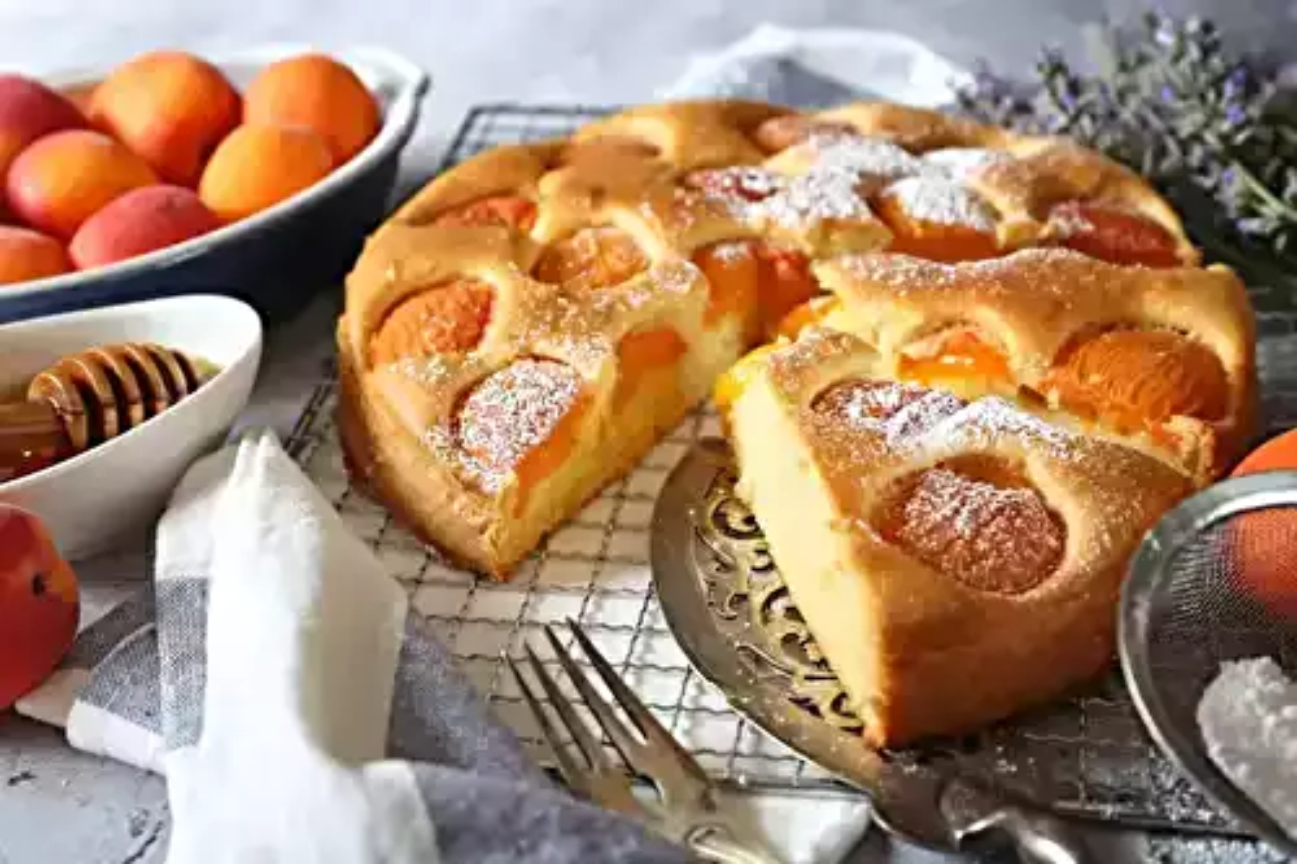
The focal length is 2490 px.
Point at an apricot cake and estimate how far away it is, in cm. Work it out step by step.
Location: (696, 281)
Edge pixels: (346, 374), (1147, 188)
Apparent span = √((1147 - 346)² + (374 - 188)²) = 822 px
Actual span ≈ 23.4 cm
Depth = focal length · actual span / apparent span = 2490 · 23.4 / 822 = 70.9 cm
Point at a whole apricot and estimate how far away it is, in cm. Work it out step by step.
Location: (167, 110)
Edge pixels: (97, 89), (229, 131)
Apparent span = √((229 - 97)² + (131 - 89)²) = 139 px
Actual span ≈ 4.3 cm
Depth = focal length · actual span / apparent span = 2490 · 4.3 / 139 = 77.0 cm
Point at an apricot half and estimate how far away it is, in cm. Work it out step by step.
Location: (1114, 234)
Edge pixels: (1051, 216), (1178, 258)
Apparent span = √((1178 - 1051)² + (258 - 216)²) = 134 px
Actual span ≈ 3.8 cm
Depth = focal length · actual span / apparent span = 2490 · 3.8 / 134 = 70.6 cm
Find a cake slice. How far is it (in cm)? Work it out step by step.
Location: (937, 535)
Edge pixels: (719, 390), (1108, 655)
Apparent span = √((1108 - 719)² + (655 - 390)²) = 471 px
Actual span ≈ 11.4 cm
Depth = focal length · actual span / apparent span = 2490 · 11.4 / 471 = 60.3 cm
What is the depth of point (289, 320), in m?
0.76
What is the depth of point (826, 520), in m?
0.60
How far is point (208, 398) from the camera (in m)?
0.64
